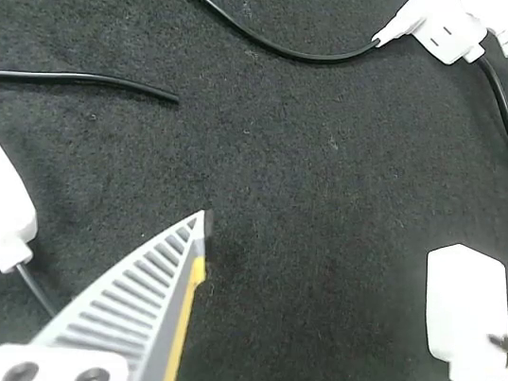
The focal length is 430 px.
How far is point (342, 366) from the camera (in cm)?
17.4
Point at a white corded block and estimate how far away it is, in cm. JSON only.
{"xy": [466, 298], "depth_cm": 18.2}
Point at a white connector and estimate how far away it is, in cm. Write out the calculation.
Pixel: (433, 16)
Edges: (403, 6), (458, 59)
Apparent span = √((458 - 403)² + (59 - 6)²) = 76 px
Real span ≈ 4.9 cm
Depth = focal length · real span / apparent span = 430 · 4.9 / 76 = 27.7 cm
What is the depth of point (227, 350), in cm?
16.0
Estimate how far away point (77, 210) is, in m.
0.160
